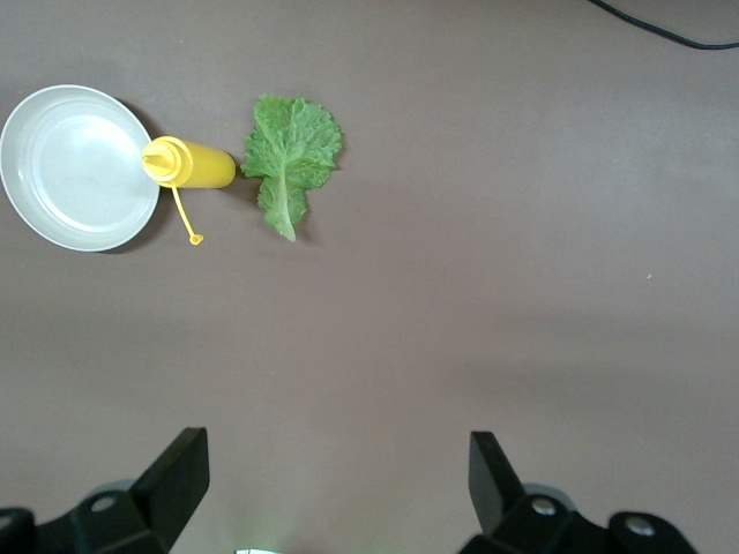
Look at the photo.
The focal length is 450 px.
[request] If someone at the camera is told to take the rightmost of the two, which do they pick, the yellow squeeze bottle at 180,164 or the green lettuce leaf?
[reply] The green lettuce leaf.
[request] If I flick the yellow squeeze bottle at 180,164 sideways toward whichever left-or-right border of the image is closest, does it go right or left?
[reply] Left.
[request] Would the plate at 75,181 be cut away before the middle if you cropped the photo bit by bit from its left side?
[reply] Yes.
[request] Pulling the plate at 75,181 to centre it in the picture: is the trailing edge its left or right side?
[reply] Left.
